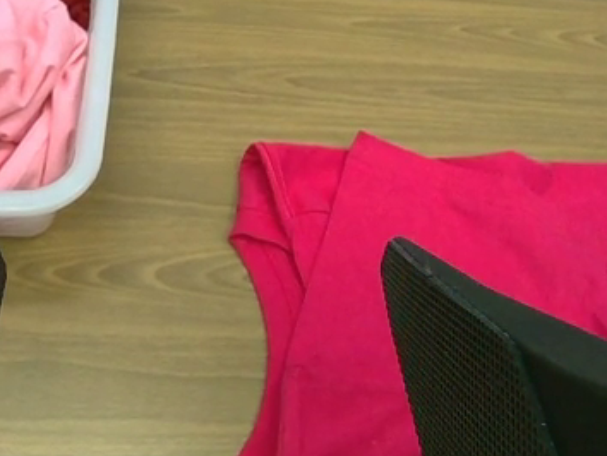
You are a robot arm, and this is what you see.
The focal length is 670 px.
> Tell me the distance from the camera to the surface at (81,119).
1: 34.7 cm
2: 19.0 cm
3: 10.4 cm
1
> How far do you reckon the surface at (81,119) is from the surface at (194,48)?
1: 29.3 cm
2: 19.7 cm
2
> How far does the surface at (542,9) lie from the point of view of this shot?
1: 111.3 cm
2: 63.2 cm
2
